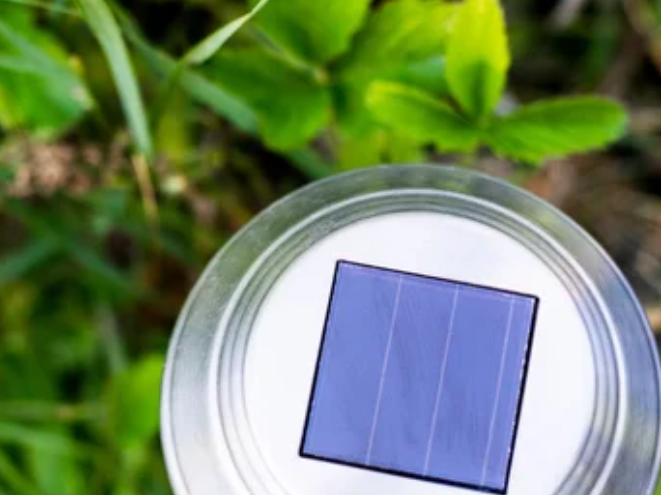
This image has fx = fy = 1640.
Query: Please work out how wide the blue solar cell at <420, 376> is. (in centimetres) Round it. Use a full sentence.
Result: Width-wise, the blue solar cell at <420, 376> comes in at 4 centimetres.
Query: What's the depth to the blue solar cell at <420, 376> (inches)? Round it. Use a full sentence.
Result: From where the picture was taken, the blue solar cell at <420, 376> is about 12 inches away.
